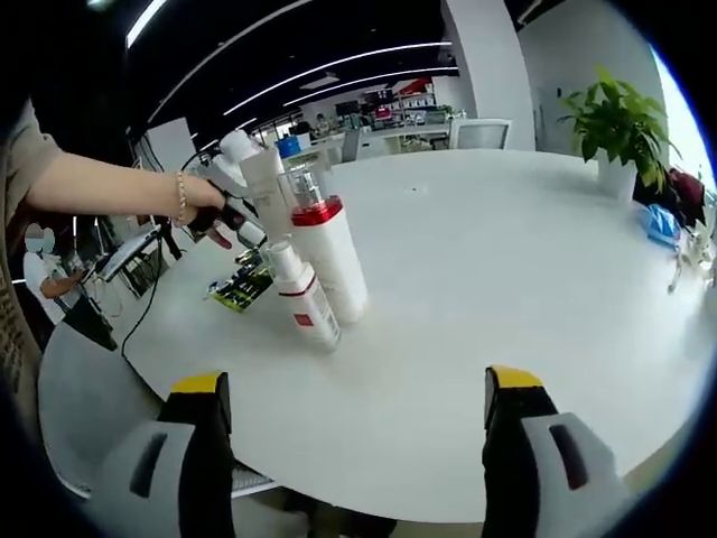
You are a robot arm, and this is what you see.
**Depth of pixel [313, 327] from the viewer in cm? Tell me briefly.**
Looks like 19.8 cm.

**What is the depth value of pixel [385, 232] in cm? Tell me briefly.**
Maybe 39.5 cm.

**What's the camera depth reading for pixel [454, 207] in cm? Tell me briefly.**
Depth: 41.7 cm.

**For this image, determine the depth of pixel [232, 373]. Report lengths in cm. Tell me briefly.**
Looks like 21.8 cm.

**Where along the depth axis is pixel [520, 380], counting from the camera in cm? Answer in a sentence.**
The depth is 7.4 cm.

**Given pixel [365, 111] and pixel [438, 432], return the one closer to the camera. Tell me briefly.**
Closer: pixel [438, 432]

